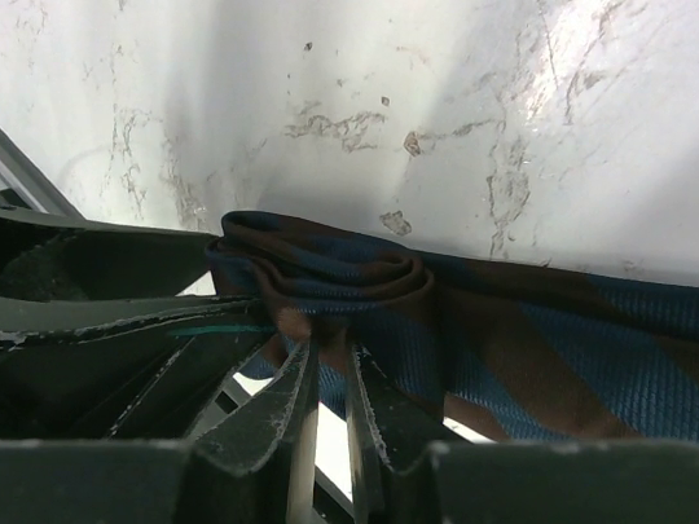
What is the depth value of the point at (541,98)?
The depth is 11.8 cm.
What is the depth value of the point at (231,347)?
The depth is 16.0 cm.
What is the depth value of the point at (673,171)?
The depth is 10.7 cm.
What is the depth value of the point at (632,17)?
The depth is 10.2 cm.
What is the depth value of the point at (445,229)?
The depth is 14.7 cm.
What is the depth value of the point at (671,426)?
The depth is 11.5 cm.
